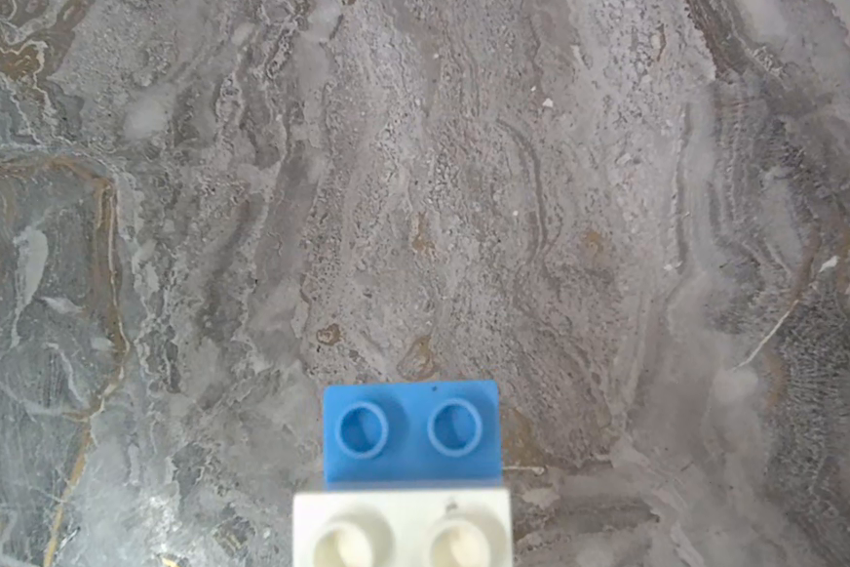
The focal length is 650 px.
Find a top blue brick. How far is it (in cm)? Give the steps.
Pixel: (407, 433)
Opposite edges: (323, 437), (499, 431)
Span in pixels = √((499 - 323)² + (437 - 431)²) = 176 px
True span ≈ 2.9 cm
Distance = focal length · true span / span in pixels = 650 · 2.9 / 176 = 10.7 cm
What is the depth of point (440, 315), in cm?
23.5
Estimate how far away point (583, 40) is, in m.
0.246
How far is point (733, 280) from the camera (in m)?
0.229
